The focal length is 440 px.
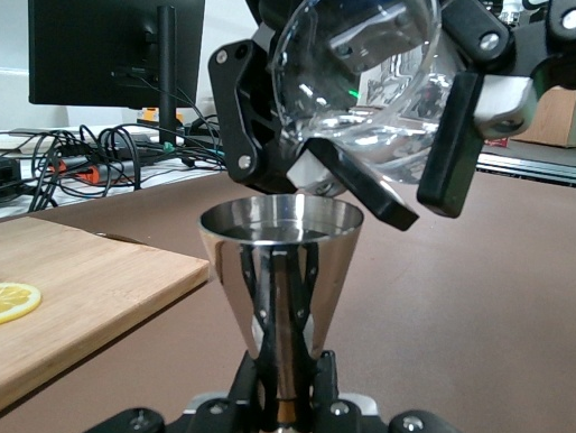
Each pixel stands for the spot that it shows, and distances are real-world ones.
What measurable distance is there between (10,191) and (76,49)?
0.411 meters

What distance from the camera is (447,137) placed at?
0.147m

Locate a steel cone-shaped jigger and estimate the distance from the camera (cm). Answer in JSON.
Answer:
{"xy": [279, 269], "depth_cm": 10.3}

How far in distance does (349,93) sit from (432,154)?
0.044 m

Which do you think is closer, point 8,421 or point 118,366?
point 8,421

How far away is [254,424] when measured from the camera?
0.137 m

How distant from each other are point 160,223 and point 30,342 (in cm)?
30.2

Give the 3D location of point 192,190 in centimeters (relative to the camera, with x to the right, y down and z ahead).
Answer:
(-16.2, -4.5, 75.1)

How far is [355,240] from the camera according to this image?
11.6cm

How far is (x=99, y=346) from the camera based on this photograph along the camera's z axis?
0.302 m

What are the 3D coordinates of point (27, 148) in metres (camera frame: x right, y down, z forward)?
(-0.509, -0.133, 0.876)

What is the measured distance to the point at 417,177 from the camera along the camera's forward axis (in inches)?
6.54

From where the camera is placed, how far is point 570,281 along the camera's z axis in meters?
0.485

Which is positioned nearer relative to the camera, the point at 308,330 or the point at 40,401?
the point at 308,330

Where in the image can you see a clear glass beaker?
(360, 72)

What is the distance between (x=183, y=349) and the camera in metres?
0.312

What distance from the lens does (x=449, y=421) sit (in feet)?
0.845

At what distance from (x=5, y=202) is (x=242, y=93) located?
535 millimetres

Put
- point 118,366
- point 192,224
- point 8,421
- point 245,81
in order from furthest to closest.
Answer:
point 192,224, point 118,366, point 8,421, point 245,81
